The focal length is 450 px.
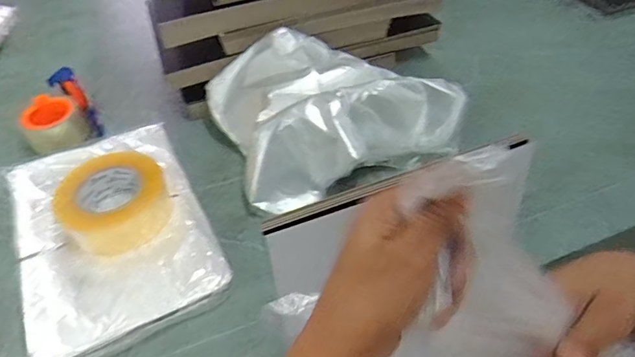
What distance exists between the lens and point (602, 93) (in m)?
0.813

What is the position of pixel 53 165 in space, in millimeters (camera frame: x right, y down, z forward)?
(-378, -18, 639)

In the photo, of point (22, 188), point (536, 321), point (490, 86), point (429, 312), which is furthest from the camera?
point (490, 86)

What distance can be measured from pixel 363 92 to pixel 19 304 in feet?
1.587

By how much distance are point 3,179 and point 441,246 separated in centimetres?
62.8

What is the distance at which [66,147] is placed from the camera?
687 millimetres

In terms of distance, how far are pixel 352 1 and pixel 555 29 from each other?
0.531 metres

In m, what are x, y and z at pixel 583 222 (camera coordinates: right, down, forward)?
(0.361, 0.060, 0.605)

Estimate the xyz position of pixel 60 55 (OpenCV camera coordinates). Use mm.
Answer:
(-527, -253, 915)

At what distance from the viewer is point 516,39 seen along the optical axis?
99.4 cm

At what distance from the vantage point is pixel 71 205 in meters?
0.521

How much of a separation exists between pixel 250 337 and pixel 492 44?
0.825 m

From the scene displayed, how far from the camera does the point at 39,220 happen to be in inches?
22.81

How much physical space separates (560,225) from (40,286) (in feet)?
2.142

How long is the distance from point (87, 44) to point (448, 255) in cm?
95.1

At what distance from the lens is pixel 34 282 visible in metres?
0.519

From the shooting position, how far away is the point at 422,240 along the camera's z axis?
0.706 feet

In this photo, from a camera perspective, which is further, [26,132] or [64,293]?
[26,132]

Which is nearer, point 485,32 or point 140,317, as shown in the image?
point 140,317

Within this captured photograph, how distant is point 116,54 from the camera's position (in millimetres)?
908

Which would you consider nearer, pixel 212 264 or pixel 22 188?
pixel 212 264

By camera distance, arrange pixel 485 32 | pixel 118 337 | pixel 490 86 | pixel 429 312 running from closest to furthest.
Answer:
pixel 429 312, pixel 118 337, pixel 490 86, pixel 485 32

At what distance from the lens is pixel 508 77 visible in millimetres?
870
